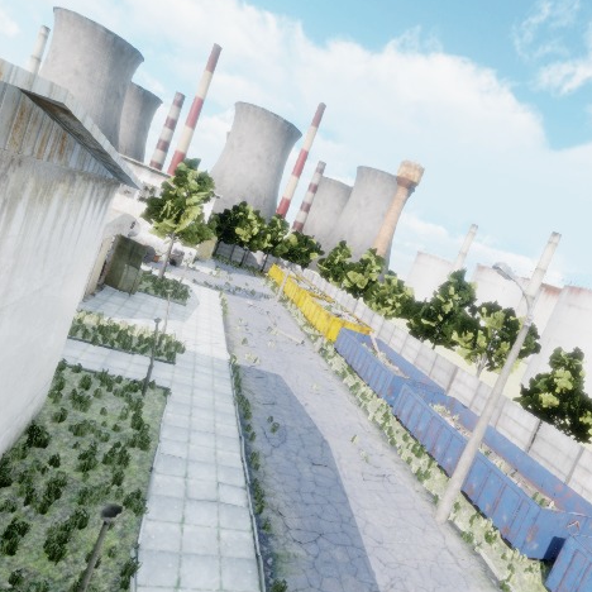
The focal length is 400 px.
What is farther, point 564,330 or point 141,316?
point 564,330

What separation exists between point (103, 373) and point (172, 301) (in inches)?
658

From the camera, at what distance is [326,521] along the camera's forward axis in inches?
532

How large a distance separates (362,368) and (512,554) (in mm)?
17680

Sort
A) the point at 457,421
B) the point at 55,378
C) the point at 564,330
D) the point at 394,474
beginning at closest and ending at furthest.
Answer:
the point at 55,378, the point at 394,474, the point at 457,421, the point at 564,330

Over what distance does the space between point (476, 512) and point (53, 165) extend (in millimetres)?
19526

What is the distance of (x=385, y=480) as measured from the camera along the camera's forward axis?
17.5 metres

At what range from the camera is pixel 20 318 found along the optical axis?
887 centimetres

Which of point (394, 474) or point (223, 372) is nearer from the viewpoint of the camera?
point (394, 474)

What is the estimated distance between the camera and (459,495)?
57.9ft

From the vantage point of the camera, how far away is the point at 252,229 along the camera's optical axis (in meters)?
71.6

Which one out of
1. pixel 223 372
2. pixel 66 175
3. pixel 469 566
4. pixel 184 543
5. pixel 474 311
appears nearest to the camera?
pixel 66 175

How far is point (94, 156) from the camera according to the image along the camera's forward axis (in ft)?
31.0

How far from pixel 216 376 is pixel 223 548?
11670 mm

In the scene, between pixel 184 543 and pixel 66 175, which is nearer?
pixel 66 175

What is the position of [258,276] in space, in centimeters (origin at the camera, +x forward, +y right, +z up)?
(6968, -601, 324)

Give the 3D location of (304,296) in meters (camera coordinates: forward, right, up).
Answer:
(54.12, 1.32, -0.15)

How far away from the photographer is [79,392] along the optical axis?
16.2 metres

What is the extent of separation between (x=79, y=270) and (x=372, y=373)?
22.4 metres

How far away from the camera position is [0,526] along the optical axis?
32.0 ft

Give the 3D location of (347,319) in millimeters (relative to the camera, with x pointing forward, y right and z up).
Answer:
(42438, 5566, -2526)

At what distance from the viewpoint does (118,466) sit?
12.9 meters

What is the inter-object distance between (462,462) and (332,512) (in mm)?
5526
